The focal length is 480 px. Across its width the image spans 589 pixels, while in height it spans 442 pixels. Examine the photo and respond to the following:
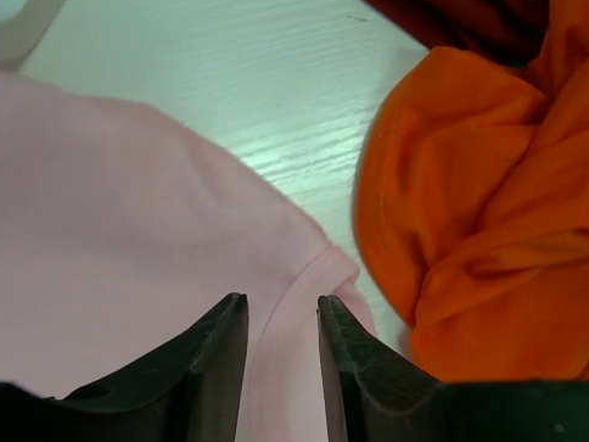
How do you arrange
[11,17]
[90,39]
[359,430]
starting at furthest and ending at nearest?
[90,39]
[11,17]
[359,430]

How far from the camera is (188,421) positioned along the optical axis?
0.078 m

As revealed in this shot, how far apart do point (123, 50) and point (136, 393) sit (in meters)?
0.170

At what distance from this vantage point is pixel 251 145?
20.7 centimetres

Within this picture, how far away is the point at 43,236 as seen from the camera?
0.185m

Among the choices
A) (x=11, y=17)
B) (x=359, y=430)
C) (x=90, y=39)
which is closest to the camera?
(x=359, y=430)

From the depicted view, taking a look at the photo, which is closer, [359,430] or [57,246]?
[359,430]

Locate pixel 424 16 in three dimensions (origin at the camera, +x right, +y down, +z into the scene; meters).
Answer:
(0.060, -0.094, 0.225)

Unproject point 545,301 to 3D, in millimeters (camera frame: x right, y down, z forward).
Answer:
(107, 34, 199)

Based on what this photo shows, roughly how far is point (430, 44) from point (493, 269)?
0.110m

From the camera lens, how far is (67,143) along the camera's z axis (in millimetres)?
193

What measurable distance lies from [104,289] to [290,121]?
4.12 inches

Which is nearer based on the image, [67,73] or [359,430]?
[359,430]

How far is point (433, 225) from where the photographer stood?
19.7cm

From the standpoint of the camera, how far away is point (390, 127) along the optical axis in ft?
0.667

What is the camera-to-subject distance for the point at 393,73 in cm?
22.3

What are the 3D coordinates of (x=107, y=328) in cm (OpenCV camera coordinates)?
(-7.3, 4.2, 18.4)

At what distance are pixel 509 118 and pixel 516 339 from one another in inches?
3.55

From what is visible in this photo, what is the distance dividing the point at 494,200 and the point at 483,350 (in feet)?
0.202

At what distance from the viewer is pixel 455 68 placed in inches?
7.71

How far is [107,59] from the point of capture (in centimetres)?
20.1

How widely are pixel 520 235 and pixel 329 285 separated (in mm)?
77
